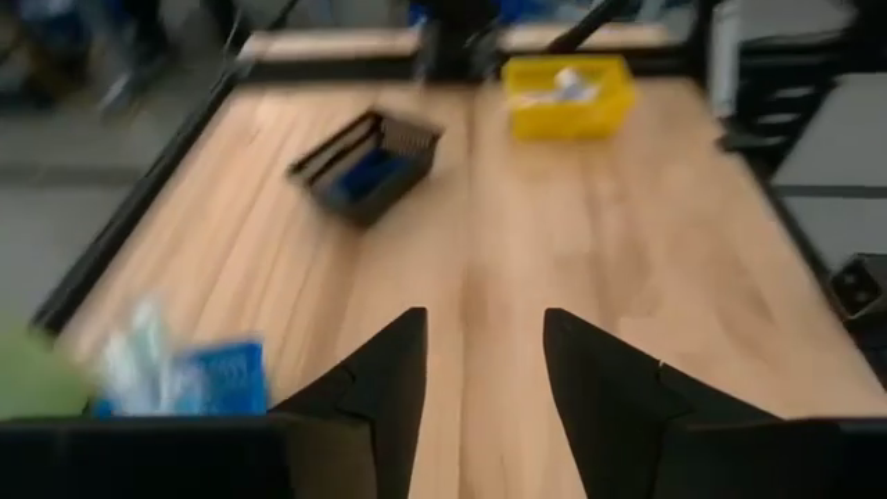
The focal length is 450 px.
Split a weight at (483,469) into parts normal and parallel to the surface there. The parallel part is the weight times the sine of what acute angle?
0 degrees.
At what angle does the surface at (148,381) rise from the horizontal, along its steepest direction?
17 degrees.
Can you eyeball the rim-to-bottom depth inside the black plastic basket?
4 cm.
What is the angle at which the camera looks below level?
49 degrees.
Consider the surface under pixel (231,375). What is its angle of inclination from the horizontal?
35 degrees.
